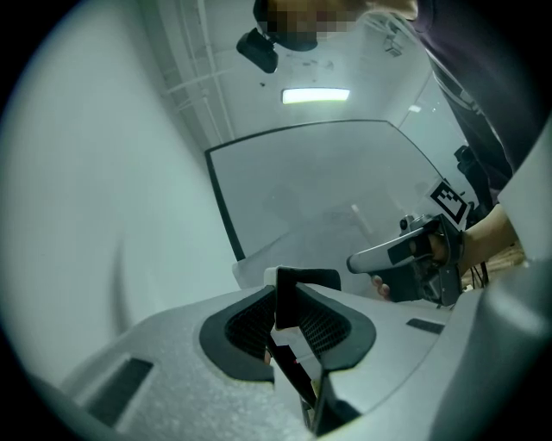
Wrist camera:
**Which is closer to the camera if you compare the surface at (266, 252) and the surface at (270, 109)? Use a full sentence.**
Checking the surface at (266, 252) against the surface at (270, 109), the one with less depth is the surface at (266, 252).

**Estimate the distance from the camera to the surface at (191, 292). Give it in centimetres. Use a full sentence.**
Seen from the camera, the surface at (191, 292) lies at a depth of 37.1cm.

**For the log: distance between the surface at (324, 261) and the surface at (172, 213)? Give it in centimetres. Use a full sentence.**
The distance of the surface at (324, 261) from the surface at (172, 213) is about 74.9cm.

**Please tell me the depth of the surface at (211, 152) as seen from the camera. Give it in centimetres. Tell me briefly.**
The surface at (211, 152) lies at roughly 42.9cm from the camera.

**How far away does the surface at (324, 261) sit from the point where this was shot? Give it in centimetres. Use a full sentence.**
The range from the camera to the surface at (324, 261) is 26.8cm.

**Estimate the distance from the camera to the surface at (304, 253). Give it in centimetres. Tell me briefly.**
Measured from the camera, the surface at (304, 253) is 27.4cm away.

**The surface at (172, 213) is how far from the camera? Give it in centimetres. Use a full sentence.**
The picture puts the surface at (172, 213) at a depth of 58.2cm.

**Distance from the surface at (304, 253) to the surface at (270, 109)? Give it in centimetres. Use a full sentence.**
As the crow flies, the surface at (270, 109) to the surface at (304, 253) is 291.6cm.

